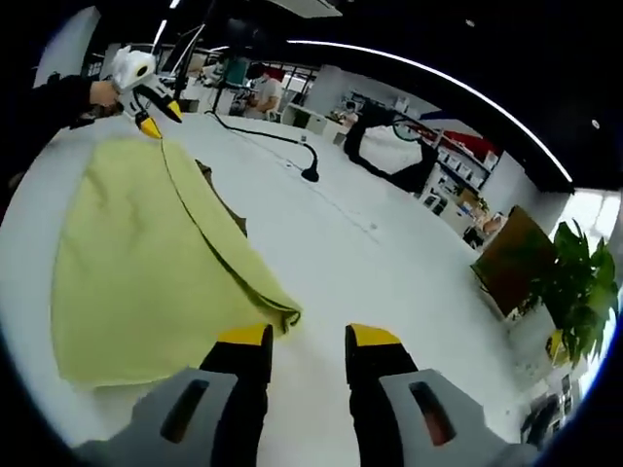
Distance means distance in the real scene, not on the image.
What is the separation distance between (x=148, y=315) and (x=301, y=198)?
0.909 ft

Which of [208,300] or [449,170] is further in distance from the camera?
[449,170]

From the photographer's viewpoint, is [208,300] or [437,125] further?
[437,125]

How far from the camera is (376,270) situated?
26.1 centimetres

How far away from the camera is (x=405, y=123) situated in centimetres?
420.6

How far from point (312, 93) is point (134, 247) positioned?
6.896m

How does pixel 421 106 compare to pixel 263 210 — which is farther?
pixel 421 106

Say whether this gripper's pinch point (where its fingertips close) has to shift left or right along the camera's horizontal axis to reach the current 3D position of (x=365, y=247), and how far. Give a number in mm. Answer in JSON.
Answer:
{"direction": "right", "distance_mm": 72}

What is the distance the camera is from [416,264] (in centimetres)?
32.7

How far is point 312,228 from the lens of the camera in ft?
0.920

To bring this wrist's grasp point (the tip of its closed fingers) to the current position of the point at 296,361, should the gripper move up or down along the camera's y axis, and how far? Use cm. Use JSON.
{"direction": "down", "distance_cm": 3.9}

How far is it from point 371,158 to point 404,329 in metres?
0.888

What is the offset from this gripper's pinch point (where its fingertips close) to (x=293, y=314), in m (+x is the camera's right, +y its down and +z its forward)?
(-0.024, 0.010, 0.026)

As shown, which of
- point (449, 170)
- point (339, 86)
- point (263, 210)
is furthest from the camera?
point (339, 86)

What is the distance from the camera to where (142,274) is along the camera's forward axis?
0.382 feet

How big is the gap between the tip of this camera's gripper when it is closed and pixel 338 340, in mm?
49

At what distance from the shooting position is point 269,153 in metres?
0.461

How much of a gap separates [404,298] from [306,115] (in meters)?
3.892

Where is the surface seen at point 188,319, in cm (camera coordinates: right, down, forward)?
(-8.0, 5.8, 11.0)

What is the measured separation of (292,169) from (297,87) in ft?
22.811

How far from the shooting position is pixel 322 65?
16.155ft

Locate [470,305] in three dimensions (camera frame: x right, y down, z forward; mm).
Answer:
(323, 147, 297)

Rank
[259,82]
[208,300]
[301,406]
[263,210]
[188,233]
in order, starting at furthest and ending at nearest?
[259,82] → [263,210] → [188,233] → [208,300] → [301,406]

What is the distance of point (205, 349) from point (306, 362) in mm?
74

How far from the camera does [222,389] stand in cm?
4.8

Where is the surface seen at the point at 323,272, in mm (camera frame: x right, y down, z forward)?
(15, 44, 219)

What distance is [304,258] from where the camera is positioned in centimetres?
22.4
